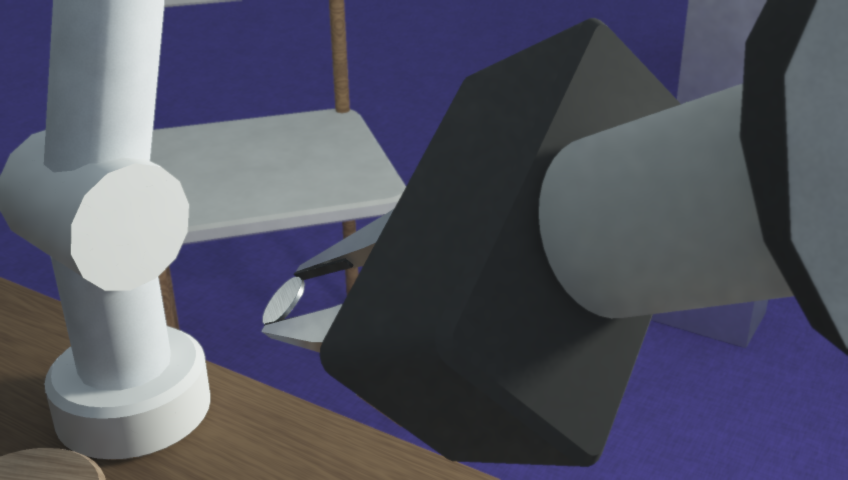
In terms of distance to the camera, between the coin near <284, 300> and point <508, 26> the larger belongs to point <508, 26>.
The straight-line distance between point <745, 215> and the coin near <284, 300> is 239mm.
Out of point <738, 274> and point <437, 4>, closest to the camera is point <738, 274>.
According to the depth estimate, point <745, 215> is 193mm from the camera.
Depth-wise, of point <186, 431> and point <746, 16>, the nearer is point <186, 431>.
